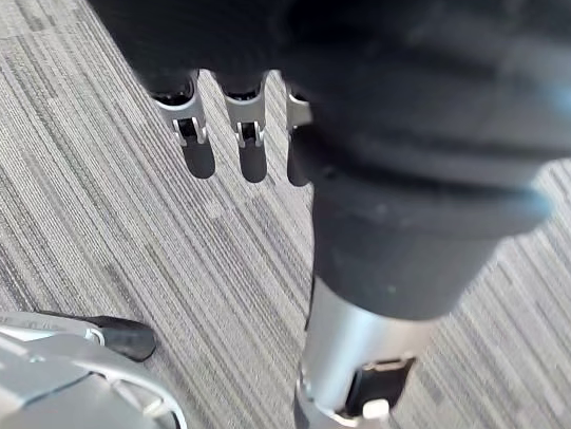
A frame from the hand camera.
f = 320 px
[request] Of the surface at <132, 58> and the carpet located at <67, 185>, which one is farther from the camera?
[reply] The carpet located at <67, 185>, by depth.
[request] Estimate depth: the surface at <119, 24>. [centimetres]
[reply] Maybe 6.1 cm.
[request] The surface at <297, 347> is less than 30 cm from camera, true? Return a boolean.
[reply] False
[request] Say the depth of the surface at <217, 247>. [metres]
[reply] 0.609 m or so.
